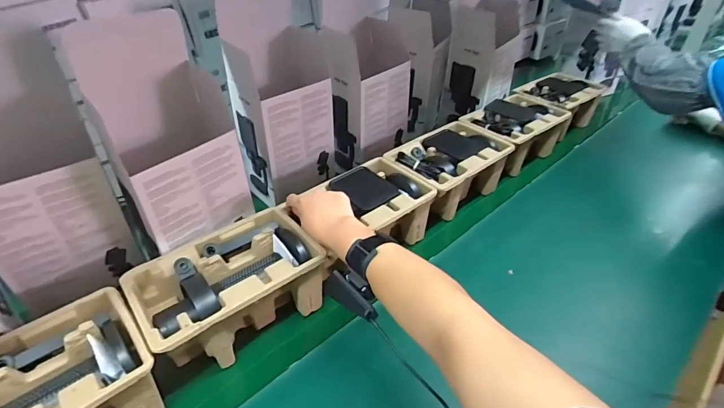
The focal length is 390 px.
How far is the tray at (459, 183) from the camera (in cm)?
77.8
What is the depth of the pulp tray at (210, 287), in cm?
53.8
